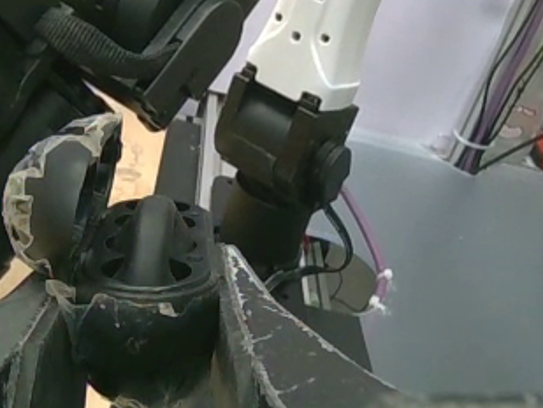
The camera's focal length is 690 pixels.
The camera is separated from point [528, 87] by 77.4 centimeters.
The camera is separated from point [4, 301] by 10.6 centimeters.
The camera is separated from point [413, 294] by 55.5 centimeters.
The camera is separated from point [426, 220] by 66.3 centimeters.
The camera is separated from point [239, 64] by 75.5 centimeters.
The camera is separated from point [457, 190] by 73.7 centimeters.
